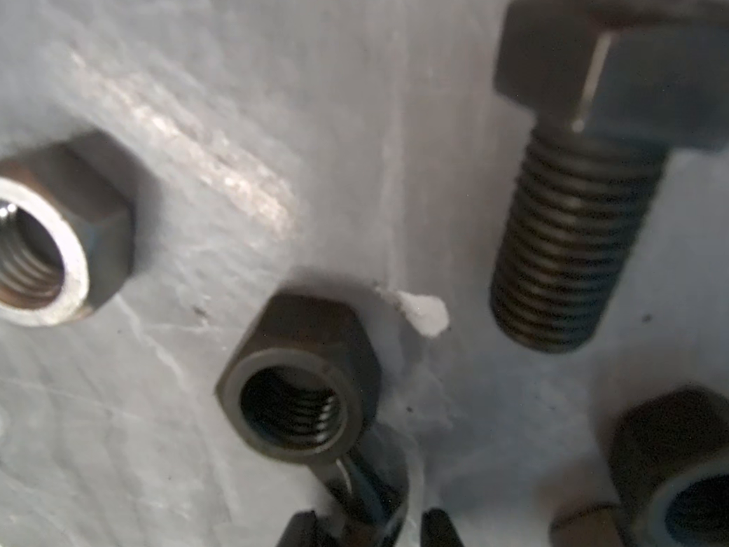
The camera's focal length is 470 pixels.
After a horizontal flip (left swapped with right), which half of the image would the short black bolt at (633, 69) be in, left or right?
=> Left.
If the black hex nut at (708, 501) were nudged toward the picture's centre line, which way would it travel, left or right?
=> Left.
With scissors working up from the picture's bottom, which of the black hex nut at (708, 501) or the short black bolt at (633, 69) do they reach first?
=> The black hex nut.
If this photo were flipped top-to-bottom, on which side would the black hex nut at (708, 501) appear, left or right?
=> Right.
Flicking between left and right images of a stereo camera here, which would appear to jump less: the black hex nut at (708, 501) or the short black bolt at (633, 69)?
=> The black hex nut.
